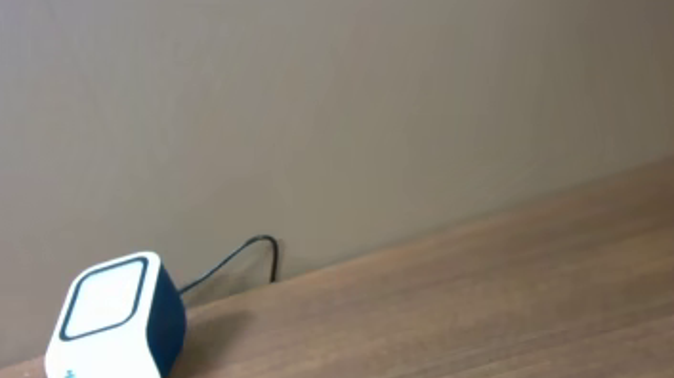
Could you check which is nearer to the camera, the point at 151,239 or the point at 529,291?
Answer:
The point at 529,291
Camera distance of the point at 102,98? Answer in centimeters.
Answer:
61 cm
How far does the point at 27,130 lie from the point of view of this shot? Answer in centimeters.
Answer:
62 cm
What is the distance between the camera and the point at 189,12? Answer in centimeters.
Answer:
58 cm
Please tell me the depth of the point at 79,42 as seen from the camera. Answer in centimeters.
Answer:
59 cm
